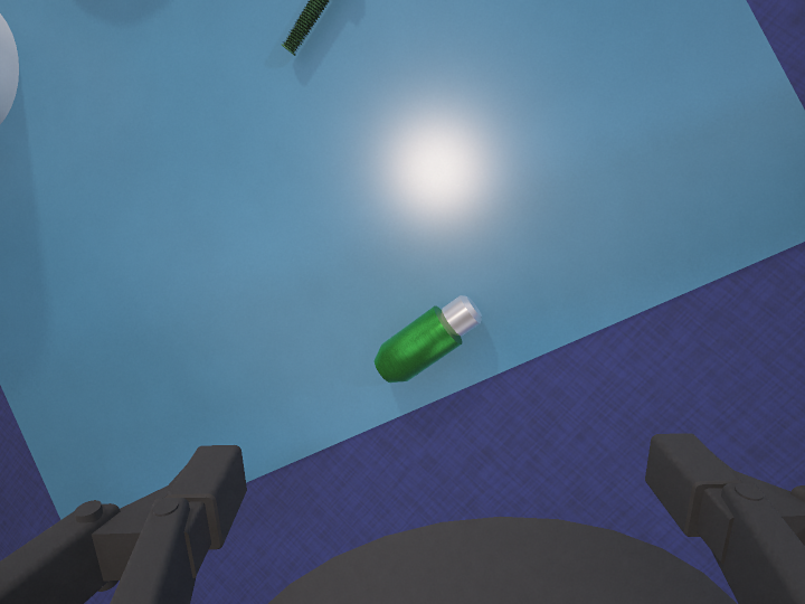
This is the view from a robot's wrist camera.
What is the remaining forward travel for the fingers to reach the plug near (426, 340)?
That'd be 8.8 centimeters.

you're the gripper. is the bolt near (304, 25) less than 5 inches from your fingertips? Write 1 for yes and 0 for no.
0

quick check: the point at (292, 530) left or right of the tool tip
For the point at (292, 530), it's left.

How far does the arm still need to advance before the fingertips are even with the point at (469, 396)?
The point at (469, 396) is 9.8 centimeters ahead.

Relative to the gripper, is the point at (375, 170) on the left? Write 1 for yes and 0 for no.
1

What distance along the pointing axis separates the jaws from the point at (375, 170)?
The point at (375, 170) is 13.1 centimeters ahead.

